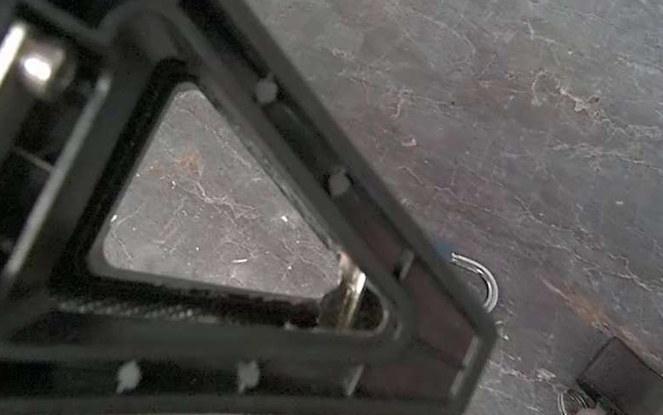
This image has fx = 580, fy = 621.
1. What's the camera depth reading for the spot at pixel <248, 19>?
6.9 centimetres
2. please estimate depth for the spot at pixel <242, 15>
6.9 centimetres
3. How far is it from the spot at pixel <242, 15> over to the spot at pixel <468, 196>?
29.5 centimetres
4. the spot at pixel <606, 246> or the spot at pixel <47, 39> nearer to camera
the spot at pixel <47, 39>
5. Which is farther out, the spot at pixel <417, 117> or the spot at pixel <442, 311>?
the spot at pixel <417, 117>
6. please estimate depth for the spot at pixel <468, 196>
34.9 centimetres
